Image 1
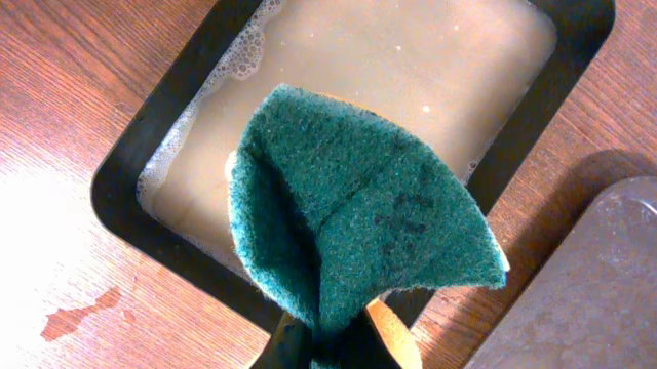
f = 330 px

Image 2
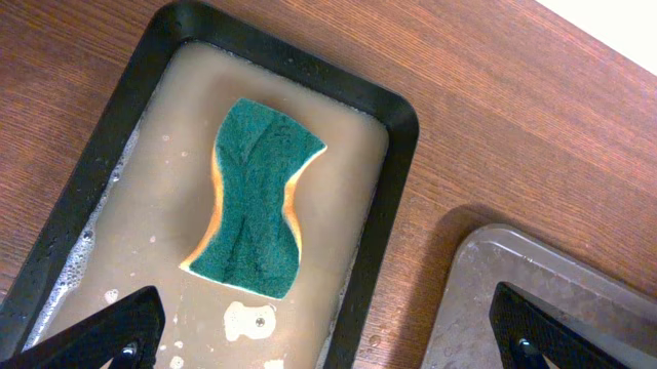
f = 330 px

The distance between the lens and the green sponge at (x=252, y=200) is 21.1 centimeters.
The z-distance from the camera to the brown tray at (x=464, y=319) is 27.4 centimeters.
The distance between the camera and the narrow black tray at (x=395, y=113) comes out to 25.3 centimeters.
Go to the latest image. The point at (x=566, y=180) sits 32.9 centimeters from the camera.
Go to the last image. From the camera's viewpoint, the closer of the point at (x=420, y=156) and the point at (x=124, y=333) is the point at (x=124, y=333).
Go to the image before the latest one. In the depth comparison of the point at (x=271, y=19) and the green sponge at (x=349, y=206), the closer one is the green sponge at (x=349, y=206).
